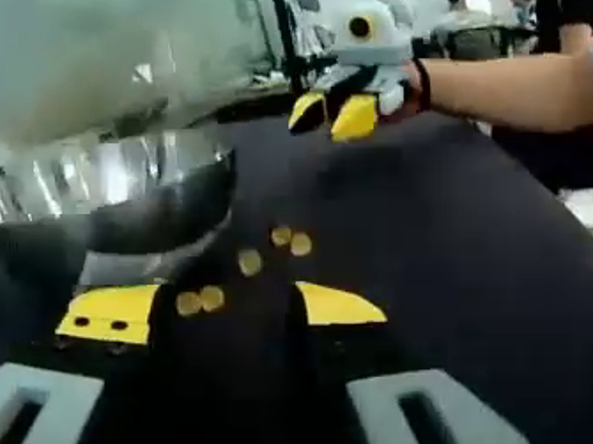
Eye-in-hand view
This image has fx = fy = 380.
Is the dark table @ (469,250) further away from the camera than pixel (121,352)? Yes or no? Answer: Yes.
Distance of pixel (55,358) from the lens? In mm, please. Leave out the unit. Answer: 68
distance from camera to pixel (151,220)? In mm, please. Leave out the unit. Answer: 173
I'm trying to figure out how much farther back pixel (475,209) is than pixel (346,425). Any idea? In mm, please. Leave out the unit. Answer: 214
